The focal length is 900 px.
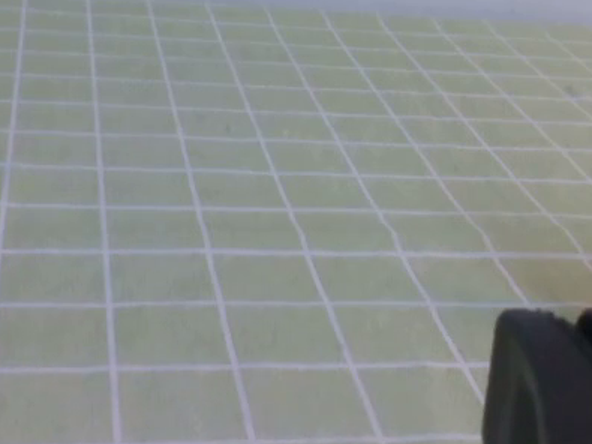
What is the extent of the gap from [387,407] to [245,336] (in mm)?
68

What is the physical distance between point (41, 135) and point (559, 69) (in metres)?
0.440

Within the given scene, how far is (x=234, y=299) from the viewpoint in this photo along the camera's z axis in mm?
419

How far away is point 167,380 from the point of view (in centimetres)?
36.8

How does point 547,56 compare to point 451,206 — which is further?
point 547,56

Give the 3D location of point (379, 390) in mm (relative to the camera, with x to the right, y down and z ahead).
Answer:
(34, 70, 382)

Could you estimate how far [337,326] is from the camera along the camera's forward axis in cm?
41.5

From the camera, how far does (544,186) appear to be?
1.844ft

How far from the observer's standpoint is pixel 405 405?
37.8cm

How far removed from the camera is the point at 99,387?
1.176 feet

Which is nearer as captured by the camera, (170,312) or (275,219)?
(170,312)

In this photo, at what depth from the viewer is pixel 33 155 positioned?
502mm

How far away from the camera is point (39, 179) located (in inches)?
18.96

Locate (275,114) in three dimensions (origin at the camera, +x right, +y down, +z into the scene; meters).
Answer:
(-0.014, -0.071, 0.596)

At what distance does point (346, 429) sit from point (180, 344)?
79 mm

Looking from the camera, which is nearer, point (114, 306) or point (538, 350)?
point (538, 350)

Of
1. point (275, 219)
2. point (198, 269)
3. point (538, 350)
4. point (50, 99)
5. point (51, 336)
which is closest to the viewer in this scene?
point (538, 350)

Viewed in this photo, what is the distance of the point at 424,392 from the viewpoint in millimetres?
386

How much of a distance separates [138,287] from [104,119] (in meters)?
0.173

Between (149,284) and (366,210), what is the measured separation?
143mm

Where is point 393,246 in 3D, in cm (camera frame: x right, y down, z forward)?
(5.0, 1.3, 47.8)

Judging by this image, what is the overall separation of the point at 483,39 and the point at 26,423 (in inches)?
22.93

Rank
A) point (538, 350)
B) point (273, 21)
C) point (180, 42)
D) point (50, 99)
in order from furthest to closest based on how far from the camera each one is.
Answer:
1. point (273, 21)
2. point (180, 42)
3. point (50, 99)
4. point (538, 350)
